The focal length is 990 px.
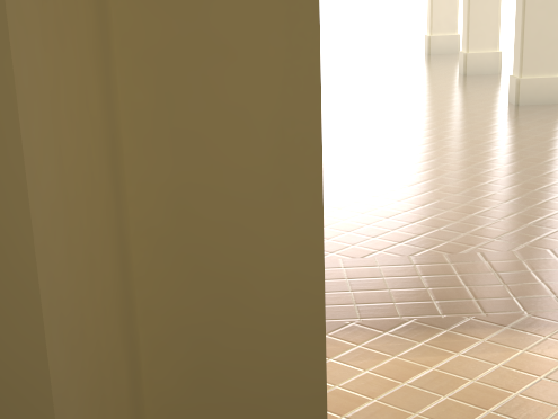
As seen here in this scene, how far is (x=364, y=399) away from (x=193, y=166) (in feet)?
12.8

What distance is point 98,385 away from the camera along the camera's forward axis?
1.71 metres

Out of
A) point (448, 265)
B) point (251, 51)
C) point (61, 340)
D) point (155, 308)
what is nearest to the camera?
point (61, 340)

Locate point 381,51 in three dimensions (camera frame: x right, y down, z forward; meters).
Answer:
(2.48, -3.82, 24.53)

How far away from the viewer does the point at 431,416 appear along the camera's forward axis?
18.5 feet

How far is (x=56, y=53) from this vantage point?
150 centimetres

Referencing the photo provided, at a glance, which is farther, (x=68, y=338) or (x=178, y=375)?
(x=178, y=375)

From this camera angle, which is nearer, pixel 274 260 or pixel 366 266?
pixel 274 260

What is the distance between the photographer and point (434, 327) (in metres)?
6.97

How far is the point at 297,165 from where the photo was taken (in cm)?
227

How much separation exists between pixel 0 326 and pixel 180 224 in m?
1.02

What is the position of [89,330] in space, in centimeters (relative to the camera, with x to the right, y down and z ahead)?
(-32, 21, 165)

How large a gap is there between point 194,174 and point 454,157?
34.3 ft

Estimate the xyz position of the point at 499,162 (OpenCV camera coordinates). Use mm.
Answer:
(2642, -546, 12037)

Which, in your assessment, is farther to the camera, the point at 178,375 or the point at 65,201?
the point at 178,375

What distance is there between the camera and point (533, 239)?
29.3 ft

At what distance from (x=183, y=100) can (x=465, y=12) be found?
59.6 feet

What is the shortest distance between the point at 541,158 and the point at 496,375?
651 cm

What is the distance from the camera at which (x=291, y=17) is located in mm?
2190

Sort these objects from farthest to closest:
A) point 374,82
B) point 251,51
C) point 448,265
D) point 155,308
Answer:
1. point 374,82
2. point 448,265
3. point 155,308
4. point 251,51

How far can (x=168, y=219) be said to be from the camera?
229cm

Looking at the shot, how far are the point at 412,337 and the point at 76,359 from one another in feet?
18.0

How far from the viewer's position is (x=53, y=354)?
4.41 feet
